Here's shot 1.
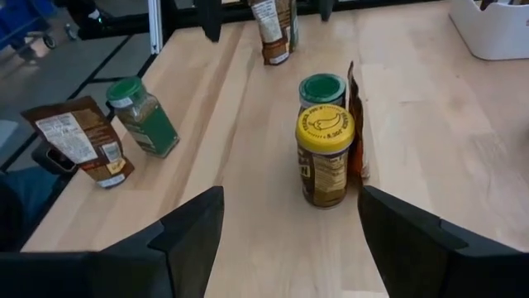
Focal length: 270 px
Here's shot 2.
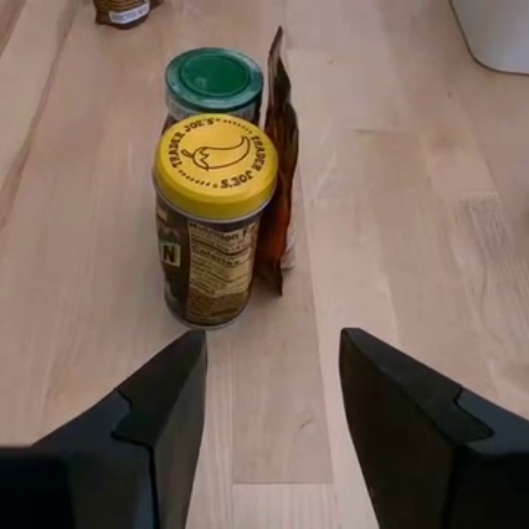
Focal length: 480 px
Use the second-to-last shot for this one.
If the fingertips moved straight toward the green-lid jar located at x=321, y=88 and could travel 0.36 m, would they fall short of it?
no
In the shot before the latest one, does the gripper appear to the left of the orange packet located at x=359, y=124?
yes
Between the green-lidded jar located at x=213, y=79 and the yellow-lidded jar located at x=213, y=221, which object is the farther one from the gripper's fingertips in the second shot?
green-lidded jar
